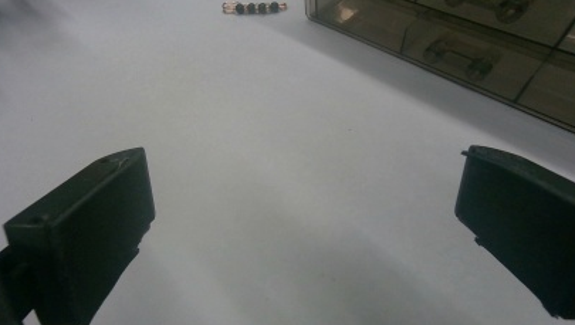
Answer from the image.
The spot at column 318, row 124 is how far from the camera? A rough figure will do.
18 centimeters

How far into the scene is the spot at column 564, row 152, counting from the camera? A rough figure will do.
15 centimeters

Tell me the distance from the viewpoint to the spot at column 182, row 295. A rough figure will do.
13 centimeters

